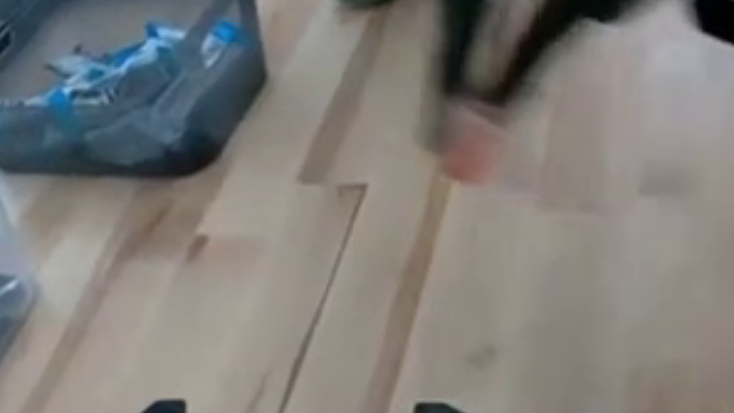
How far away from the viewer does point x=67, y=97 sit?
The depth is 50.4 centimetres.
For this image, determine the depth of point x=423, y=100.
Around 49.1 centimetres.
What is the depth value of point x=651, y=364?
It's about 32.3 centimetres away.
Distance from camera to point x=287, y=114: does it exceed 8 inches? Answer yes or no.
Yes.
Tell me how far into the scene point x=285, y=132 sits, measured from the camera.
Looks like 49.4 centimetres.
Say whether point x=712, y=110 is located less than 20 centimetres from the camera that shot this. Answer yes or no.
No.
